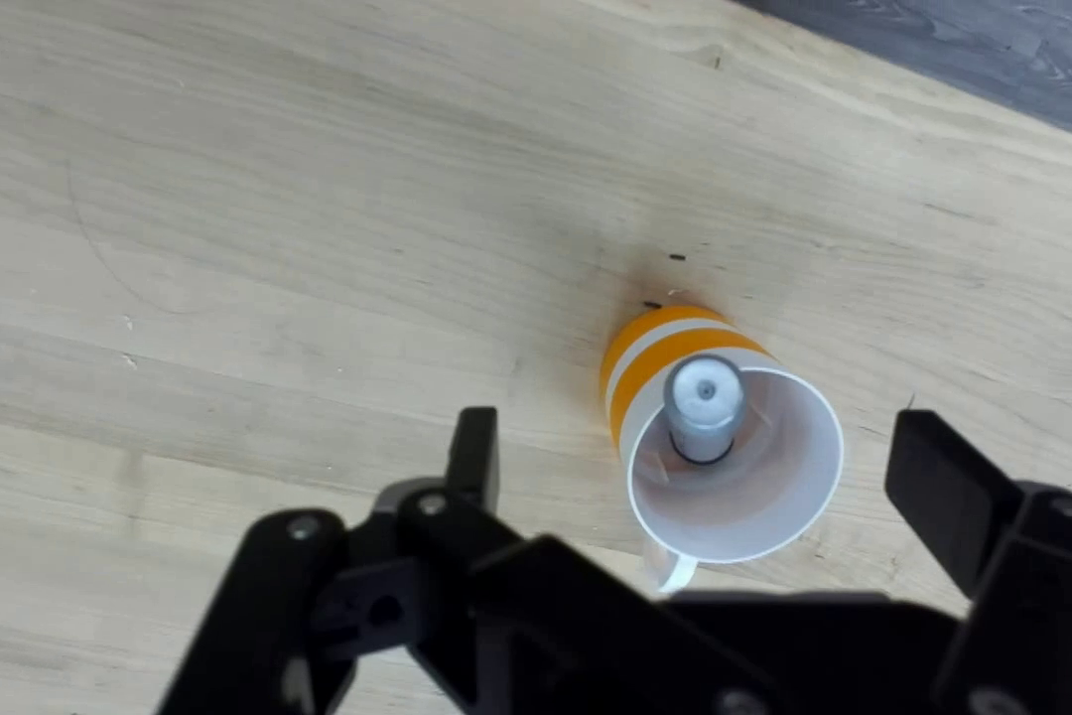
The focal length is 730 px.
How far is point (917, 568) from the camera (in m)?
0.36
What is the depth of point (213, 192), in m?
0.27
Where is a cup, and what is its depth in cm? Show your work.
Position in the image: (754, 512)
Edge pixels: (679, 305), (766, 554)
Size in the image = √((766 - 679)² + (554 - 305)²) = 264 px
True size ≈ 10.0 cm
Depth = focal length × true size / size in the image = 730 × 10.0 / 264 = 27.7 cm
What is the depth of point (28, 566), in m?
0.31
